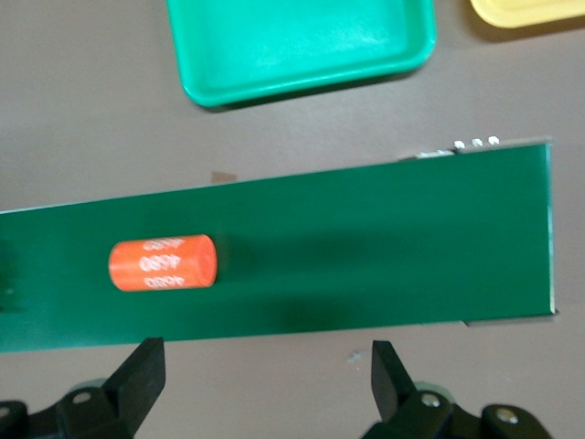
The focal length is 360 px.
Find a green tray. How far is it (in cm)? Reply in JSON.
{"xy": [242, 49], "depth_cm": 37.1}
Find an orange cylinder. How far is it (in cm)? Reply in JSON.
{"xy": [177, 262], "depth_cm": 28.7}
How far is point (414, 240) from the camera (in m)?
0.31
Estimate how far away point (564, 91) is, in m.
0.34
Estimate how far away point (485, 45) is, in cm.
34.6
